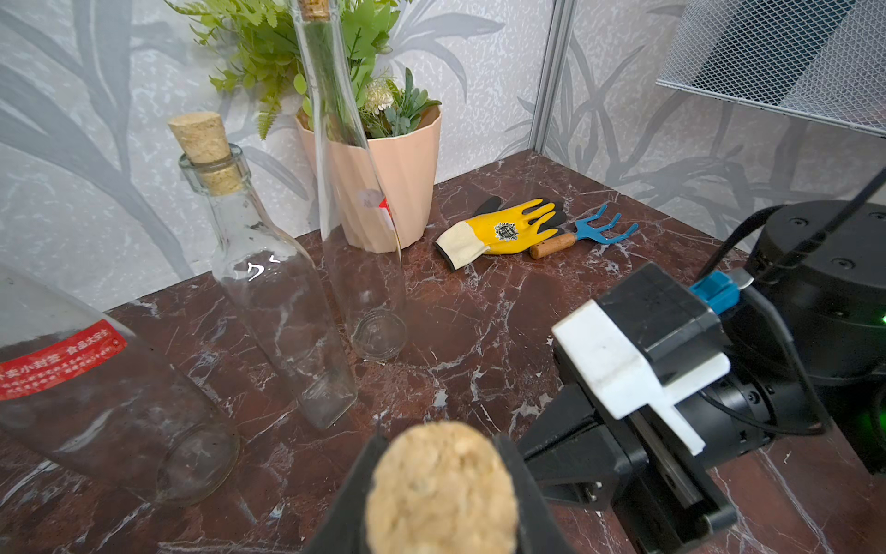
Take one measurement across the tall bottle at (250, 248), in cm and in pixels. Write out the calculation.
Real size ≈ 26.7 cm
Edges: (170, 121), (349, 406)
Size in pixels = √((349 − 170)² + (406 − 121)²) = 337 px
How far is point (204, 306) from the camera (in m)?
0.43
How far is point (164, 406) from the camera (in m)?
0.22
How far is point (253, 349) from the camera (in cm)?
38.4
